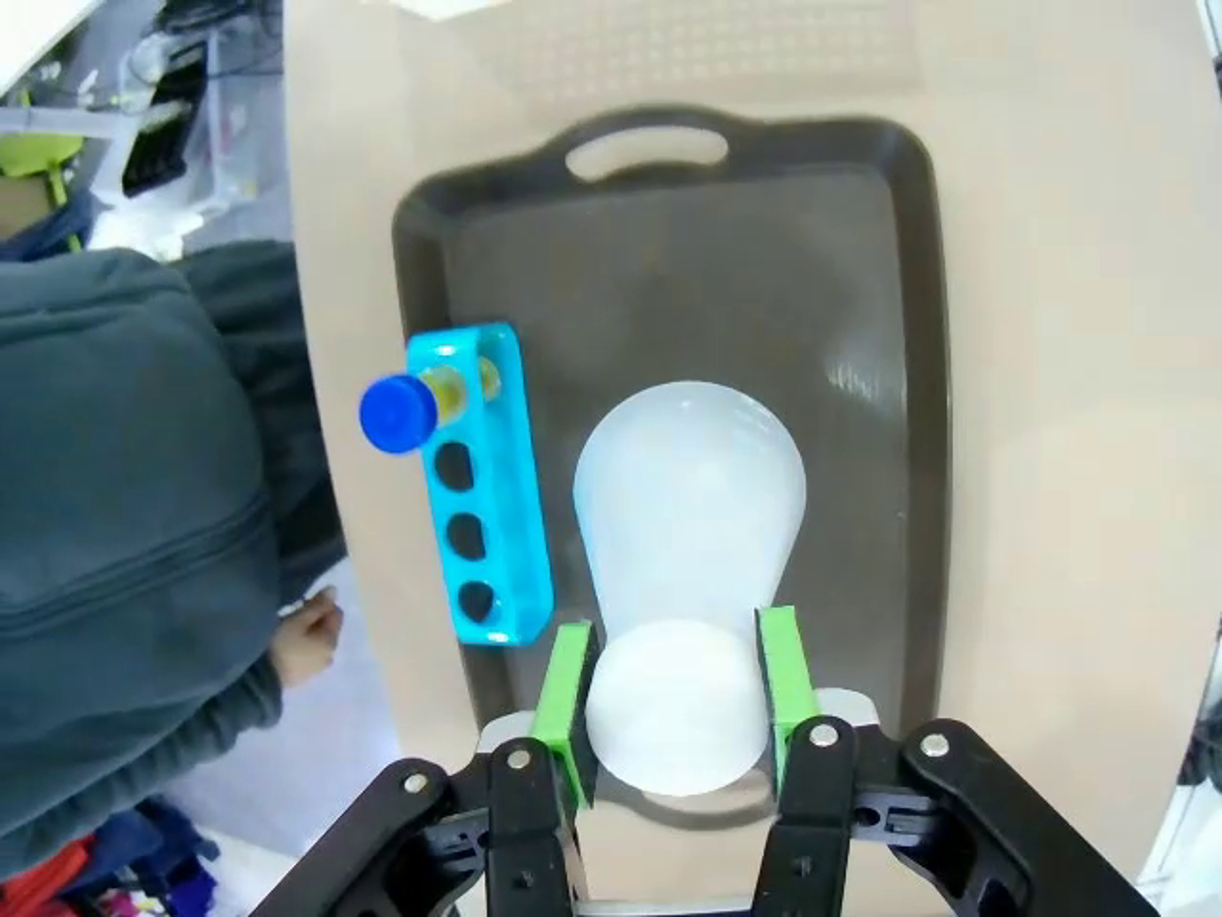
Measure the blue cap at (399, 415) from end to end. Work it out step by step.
True span ≈ 3.4 cm
Edges: (399, 375), (399, 453)
Apparent span = 453 − 375 = 78 px
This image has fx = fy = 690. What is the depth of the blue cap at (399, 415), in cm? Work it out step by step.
Distance = focal length × true span ÷ apparent span = 690 × 3.4 ÷ 78 = 30.1 cm
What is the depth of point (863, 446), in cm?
35.6
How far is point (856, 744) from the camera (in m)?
0.099
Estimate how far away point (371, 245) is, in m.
0.394
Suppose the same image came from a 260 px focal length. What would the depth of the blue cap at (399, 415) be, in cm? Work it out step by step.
Distance = focal length × true span ÷ apparent span = 260 × 3.4 ÷ 78 = 11.3 cm
